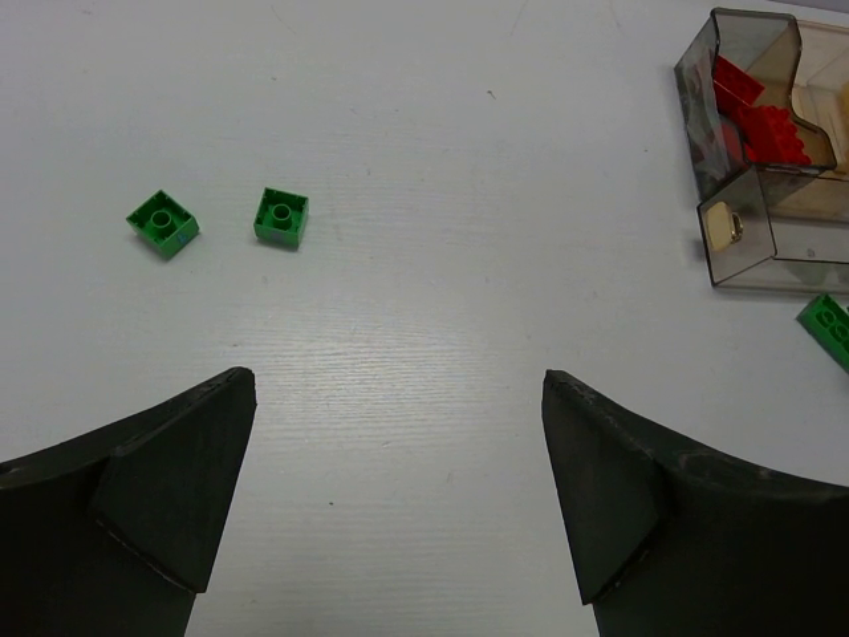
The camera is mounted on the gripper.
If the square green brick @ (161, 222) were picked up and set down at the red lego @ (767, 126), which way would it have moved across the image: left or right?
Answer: right
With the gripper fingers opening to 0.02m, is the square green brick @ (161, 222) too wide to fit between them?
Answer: yes
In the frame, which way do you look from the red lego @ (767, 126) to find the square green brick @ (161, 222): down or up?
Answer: down
